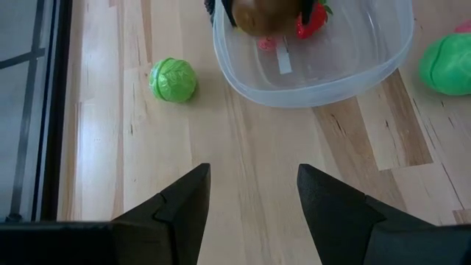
In the camera picture, the jaws need to travel toward the small green cabbage by going up.
The side offset from the fingertips to the small green cabbage works out to 8 cm left.
The forward distance from the fingertips along the gripper's axis to the small green cabbage is 16 cm.
